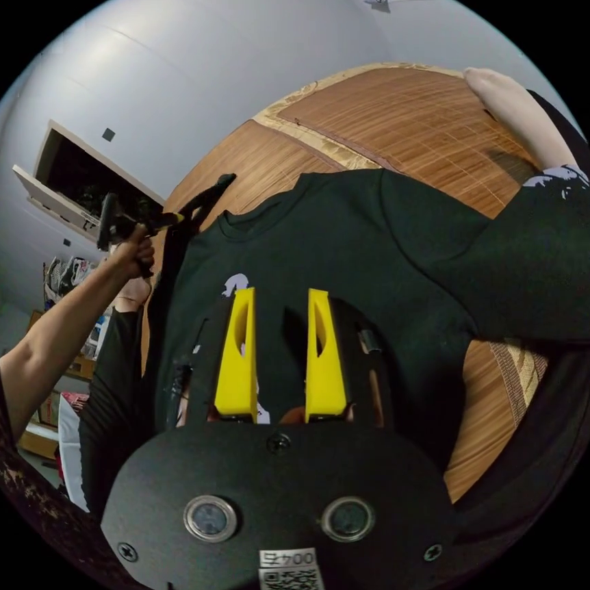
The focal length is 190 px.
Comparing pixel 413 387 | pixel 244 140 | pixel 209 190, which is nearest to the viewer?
pixel 413 387

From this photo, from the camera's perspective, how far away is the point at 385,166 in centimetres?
23.9

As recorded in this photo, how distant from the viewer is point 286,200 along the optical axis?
0.312 metres

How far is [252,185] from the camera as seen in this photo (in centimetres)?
43.0

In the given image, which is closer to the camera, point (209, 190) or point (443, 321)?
point (443, 321)

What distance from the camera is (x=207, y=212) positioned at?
1.727 ft

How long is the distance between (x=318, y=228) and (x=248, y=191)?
284 mm

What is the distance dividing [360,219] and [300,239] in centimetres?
8.8

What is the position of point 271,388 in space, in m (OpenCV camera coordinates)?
(-0.027, 0.109, 0.206)

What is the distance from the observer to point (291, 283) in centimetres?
24.7

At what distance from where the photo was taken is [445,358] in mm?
131

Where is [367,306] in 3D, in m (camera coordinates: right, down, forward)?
(0.074, 0.012, 0.185)

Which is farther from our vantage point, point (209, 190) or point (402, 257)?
point (209, 190)

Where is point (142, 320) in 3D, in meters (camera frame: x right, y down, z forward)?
(-0.527, 0.087, 0.530)

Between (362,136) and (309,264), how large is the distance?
12.29 inches

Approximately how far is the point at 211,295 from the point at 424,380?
1.130 ft

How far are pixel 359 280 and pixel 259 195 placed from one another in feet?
1.050

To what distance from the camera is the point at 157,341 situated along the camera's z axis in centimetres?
39.3

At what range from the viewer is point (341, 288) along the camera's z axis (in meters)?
0.207

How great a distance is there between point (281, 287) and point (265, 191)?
256mm

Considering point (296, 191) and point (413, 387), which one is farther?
point (296, 191)

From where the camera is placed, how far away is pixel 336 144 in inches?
12.92

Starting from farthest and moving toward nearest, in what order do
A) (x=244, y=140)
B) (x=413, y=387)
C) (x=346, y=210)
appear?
(x=244, y=140) > (x=346, y=210) > (x=413, y=387)
